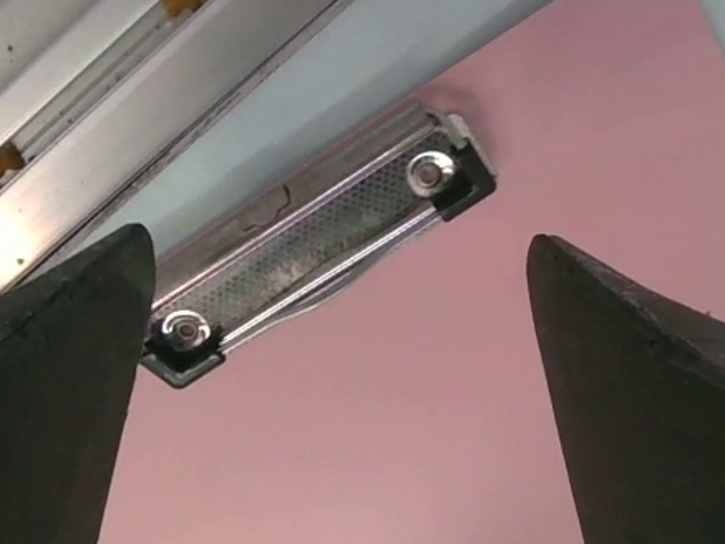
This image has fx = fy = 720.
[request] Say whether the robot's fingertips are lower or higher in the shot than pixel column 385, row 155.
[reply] In the shot, the robot's fingertips appear lower than pixel column 385, row 155.
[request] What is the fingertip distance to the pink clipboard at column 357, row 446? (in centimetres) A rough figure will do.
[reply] 8 cm, roughly.
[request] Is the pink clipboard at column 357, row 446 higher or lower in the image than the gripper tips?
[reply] The pink clipboard at column 357, row 446 is lower in the image.
